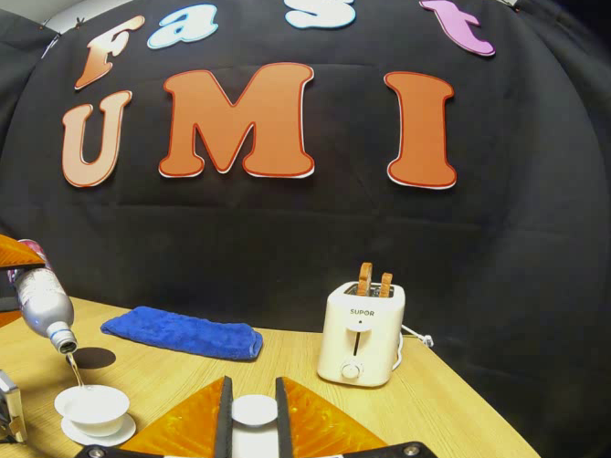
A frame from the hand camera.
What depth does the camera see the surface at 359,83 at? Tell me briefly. The surface at 359,83 is at a depth of 578 millimeters.
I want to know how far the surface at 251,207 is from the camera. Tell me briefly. The range from the camera to the surface at 251,207 is 655 millimeters.
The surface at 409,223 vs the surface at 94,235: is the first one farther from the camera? No
